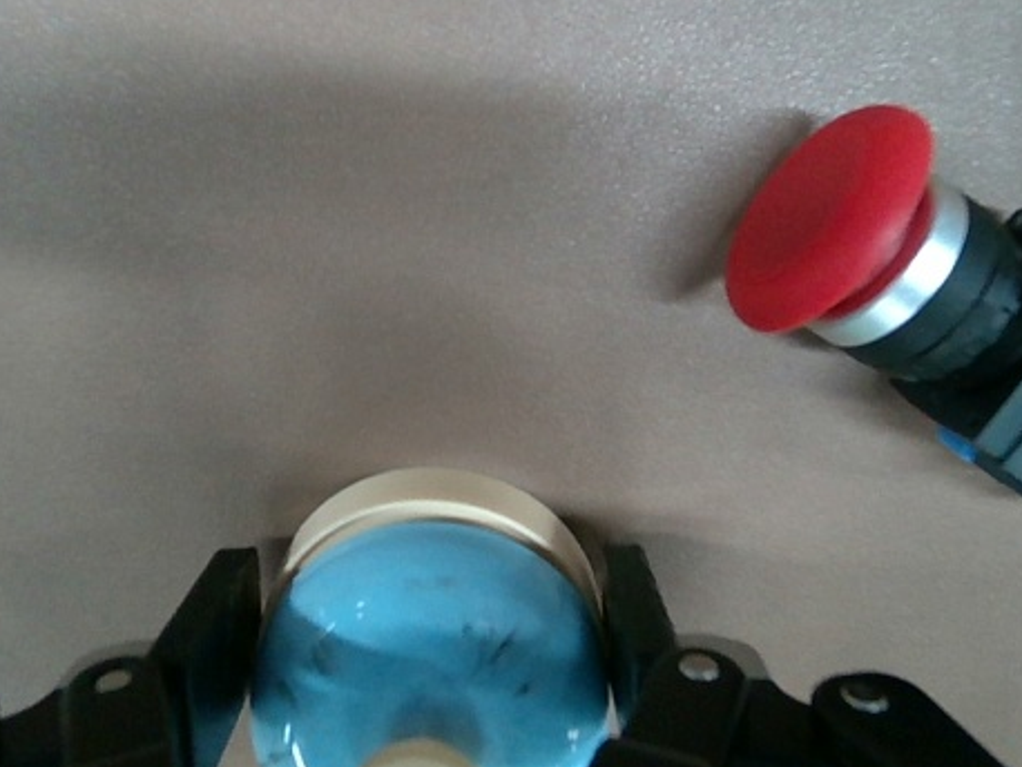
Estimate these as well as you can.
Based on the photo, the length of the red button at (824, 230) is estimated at 0.04 meters.
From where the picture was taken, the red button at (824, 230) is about 0.12 meters away.
